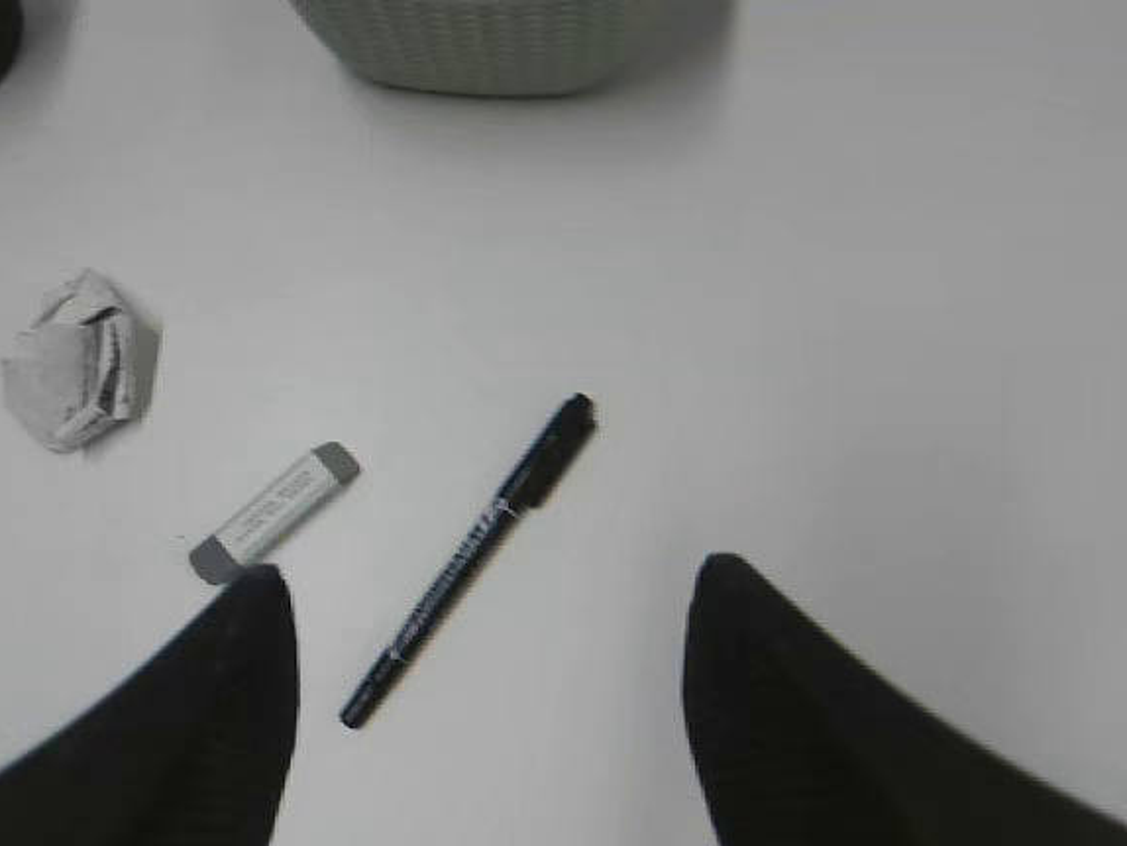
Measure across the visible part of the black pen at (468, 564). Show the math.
Real span ≈ 13.6 cm
Opposite edges: (349, 724), (590, 402)
Apparent span = √((590 - 349)² + (724 - 402)²) = 402 px
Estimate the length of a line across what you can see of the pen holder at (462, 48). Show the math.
Real span ≈ 11.1 cm
Opposite edges: (330, 48), (635, 48)
Apparent span = 635 - 330 = 305 px
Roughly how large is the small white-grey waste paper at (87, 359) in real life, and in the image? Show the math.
Real span ≈ 5.7 cm
Opposite edges: (21, 423), (136, 314)
Apparent span = √((136 - 21)² + (423 - 314)²) = 158 px
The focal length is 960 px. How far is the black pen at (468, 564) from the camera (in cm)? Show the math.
Depth = focal length × real span / apparent span = 960 × 13.6 / 402 = 32.5 cm
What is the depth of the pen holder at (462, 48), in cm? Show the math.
Depth = focal length × real span / apparent span = 960 × 11.1 / 305 = 34.9 cm
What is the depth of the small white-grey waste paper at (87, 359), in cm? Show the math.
Depth = focal length × real span / apparent span = 960 × 5.7 / 158 = 34.6 cm
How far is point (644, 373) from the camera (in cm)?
34.8
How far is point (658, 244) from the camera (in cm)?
36.0
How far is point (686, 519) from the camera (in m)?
0.335
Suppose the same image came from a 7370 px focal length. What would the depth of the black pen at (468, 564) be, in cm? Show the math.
Depth = focal length × real span / apparent span = 7370 × 13.6 / 402 = 249.3 cm
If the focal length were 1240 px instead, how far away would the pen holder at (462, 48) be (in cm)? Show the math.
Depth = focal length × real span / apparent span = 1240 × 11.1 / 305 = 45.1 cm
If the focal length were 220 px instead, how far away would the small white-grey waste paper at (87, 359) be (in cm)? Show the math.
Depth = focal length × real span / apparent span = 220 × 5.7 / 158 = 7.9 cm
